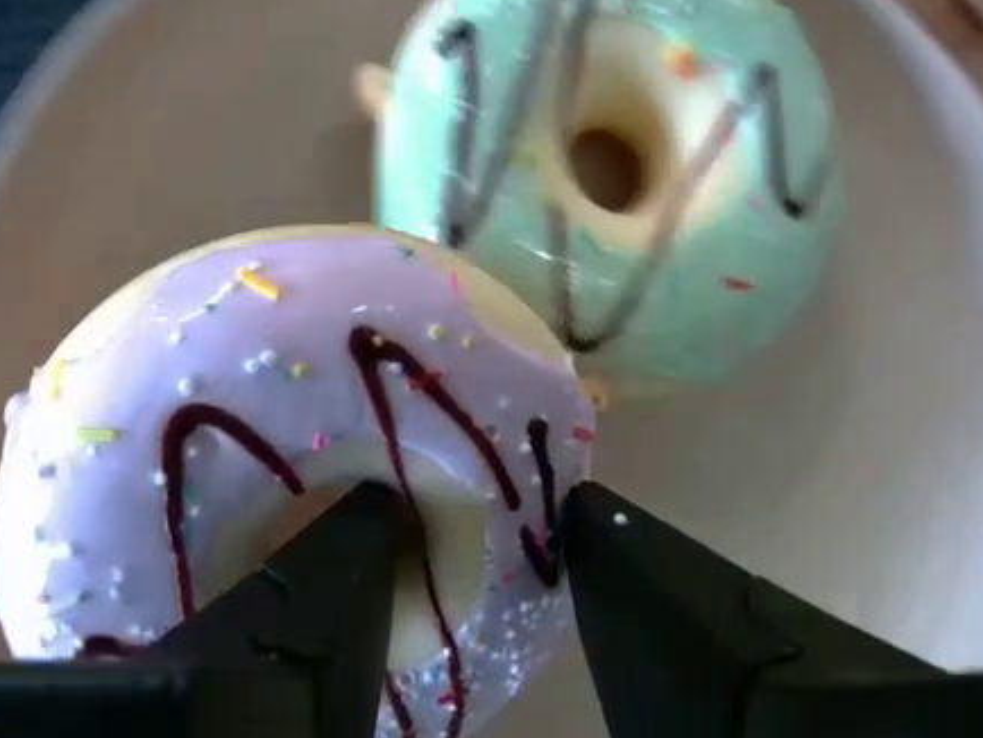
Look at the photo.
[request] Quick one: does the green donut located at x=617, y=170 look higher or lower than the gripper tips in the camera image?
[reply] In the camera image, the green donut located at x=617, y=170 appears higher than the gripper tips.
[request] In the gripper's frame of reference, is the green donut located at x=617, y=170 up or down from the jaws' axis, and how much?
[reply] Go 1.9 in up.
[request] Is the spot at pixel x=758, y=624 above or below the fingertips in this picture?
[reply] In the picture, the spot at pixel x=758, y=624 is below the fingertips.
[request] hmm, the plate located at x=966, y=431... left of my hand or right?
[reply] The answer is right.
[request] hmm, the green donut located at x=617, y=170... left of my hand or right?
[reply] The answer is right.
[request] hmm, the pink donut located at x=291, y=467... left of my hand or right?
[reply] The answer is left.
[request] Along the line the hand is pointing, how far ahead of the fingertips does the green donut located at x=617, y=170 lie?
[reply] 1.6 in.
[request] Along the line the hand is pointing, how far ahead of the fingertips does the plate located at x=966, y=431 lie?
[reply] That'd be 1.6 in.
